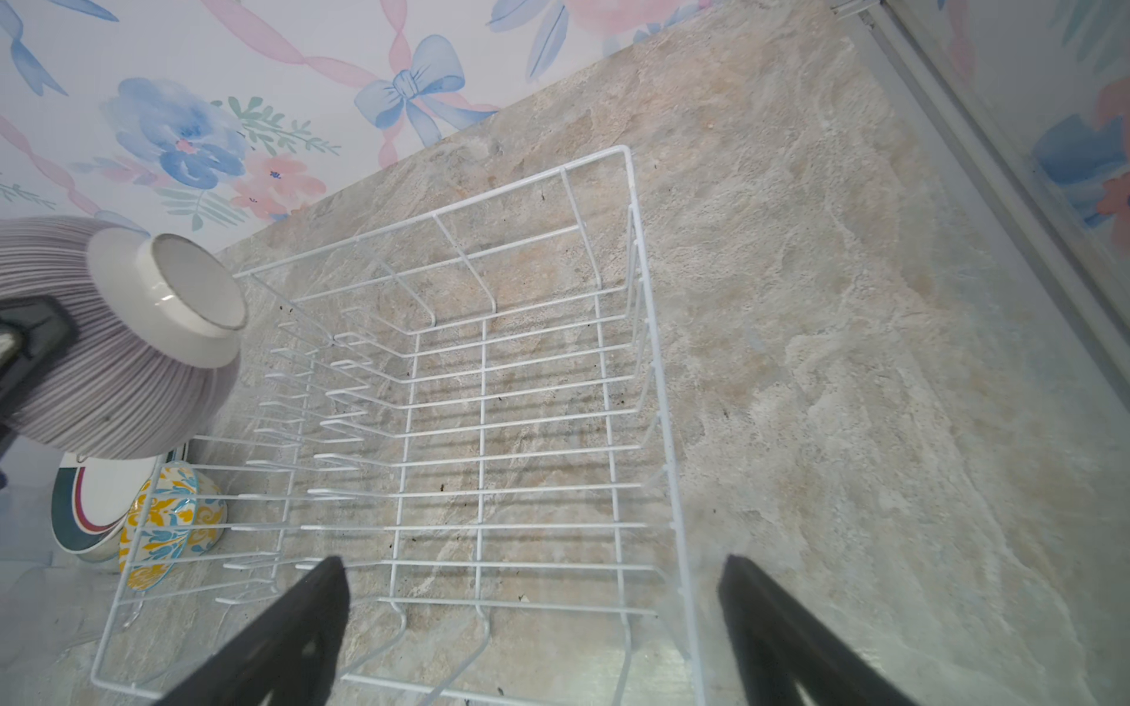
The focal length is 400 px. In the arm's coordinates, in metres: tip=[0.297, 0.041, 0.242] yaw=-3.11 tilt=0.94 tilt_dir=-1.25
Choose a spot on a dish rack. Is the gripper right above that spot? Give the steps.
Dish rack: at (437, 435)
Where the gripper would land: (645, 550)
Offset right in the image ≈ -0.189 m
Offset up in the image ≈ 0.097 m
Image right, in the arm's axes = (cos(yaw), sin(yaw)) = (cos(-3.11), sin(-3.11)) = (-1.000, -0.032)
Image up, in the arm's axes = (-sin(yaw), cos(yaw)) = (0.032, -1.000)
Move = offset right × image right + offset up × image up = -0.189 × (-1.000, -0.032) + 0.097 × (0.032, -1.000) = (0.192, -0.091) m
Target = tip + move = (0.297, 0.041) + (0.192, -0.091) = (0.489, -0.050) m
Length of the move = √(0.192² + (-0.091)²) = 0.212 m
Lined up (within 0.02 m)? 0.212 ≥ 0.02, so no
